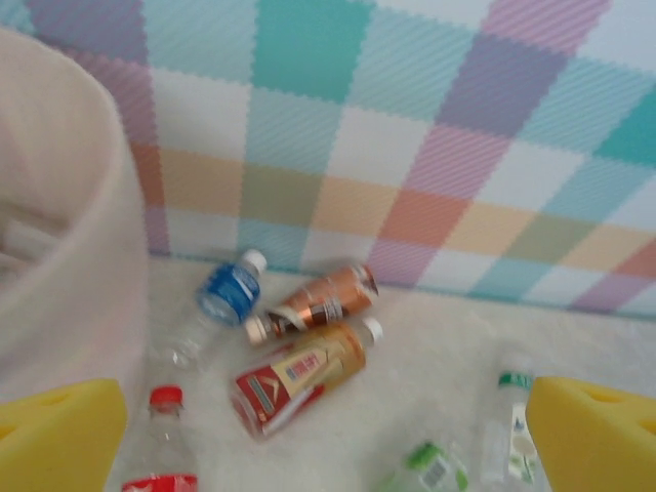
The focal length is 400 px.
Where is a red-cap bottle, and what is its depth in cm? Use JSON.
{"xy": [164, 451], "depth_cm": 35.0}
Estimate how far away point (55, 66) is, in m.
0.256
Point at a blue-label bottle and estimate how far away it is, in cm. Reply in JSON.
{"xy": [220, 297], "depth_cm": 43.8}
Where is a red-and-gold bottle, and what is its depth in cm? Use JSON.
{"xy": [297, 374], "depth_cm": 39.9}
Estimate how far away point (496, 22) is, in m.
0.315
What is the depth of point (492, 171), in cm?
43.2
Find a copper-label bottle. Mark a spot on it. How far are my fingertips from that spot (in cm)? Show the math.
Where the fingertips would meet: at (325, 399), depth ~ 9.3 cm
Copper-label bottle: at (323, 297), depth ~ 47.4 cm
Forward = object depth - fingertip depth = 47.4 - 9.3 = 38.1 cm
Right of the fingertips ~ 0.1 cm
Down from the fingertips ~ 2.4 cm
Total distance = sqrt(forward**2 + right**2 + down**2) = sqrt(38.1**2 + 0.1**2 + 2.4**2) = 38.2 cm
